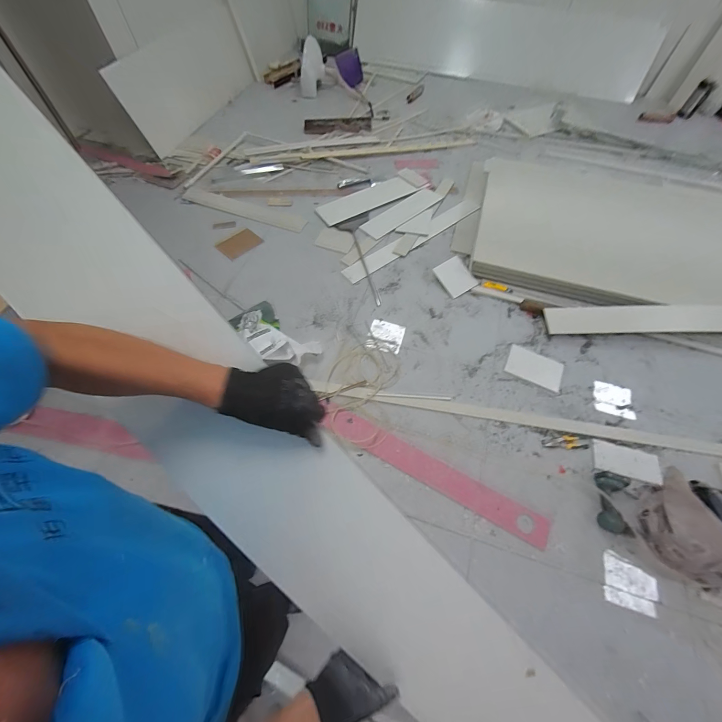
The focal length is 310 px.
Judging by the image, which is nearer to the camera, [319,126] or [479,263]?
[479,263]

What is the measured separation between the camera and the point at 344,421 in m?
1.387

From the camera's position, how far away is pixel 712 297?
137.8 cm

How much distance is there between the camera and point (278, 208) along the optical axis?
196.9 cm

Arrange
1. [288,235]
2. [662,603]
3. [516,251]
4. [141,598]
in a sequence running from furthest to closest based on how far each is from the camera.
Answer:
[288,235], [516,251], [662,603], [141,598]

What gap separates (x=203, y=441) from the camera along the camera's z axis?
1.487 feet

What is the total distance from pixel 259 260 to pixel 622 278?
1.836 m

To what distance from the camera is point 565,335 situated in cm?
153.9

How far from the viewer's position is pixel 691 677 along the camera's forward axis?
949mm

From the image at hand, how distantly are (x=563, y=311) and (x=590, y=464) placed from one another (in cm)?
72.2

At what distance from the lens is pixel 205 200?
1.917 metres

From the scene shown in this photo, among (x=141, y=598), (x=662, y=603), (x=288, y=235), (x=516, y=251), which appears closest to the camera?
(x=141, y=598)

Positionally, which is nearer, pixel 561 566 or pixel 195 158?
pixel 561 566

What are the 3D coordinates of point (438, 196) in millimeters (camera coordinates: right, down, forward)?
(494, -1051, 2016)

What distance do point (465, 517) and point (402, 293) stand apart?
112.0cm

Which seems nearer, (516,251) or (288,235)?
(516,251)

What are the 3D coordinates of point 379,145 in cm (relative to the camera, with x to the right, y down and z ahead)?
(13.2, -150.6, 220.2)

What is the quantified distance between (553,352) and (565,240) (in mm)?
604

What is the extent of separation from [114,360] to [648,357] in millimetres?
1940

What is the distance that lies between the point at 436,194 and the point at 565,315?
1106 millimetres

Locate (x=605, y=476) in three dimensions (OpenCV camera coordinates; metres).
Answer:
(0.938, 0.443, 1.208)

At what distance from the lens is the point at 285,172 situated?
6.807 ft

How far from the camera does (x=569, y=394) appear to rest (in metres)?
1.427
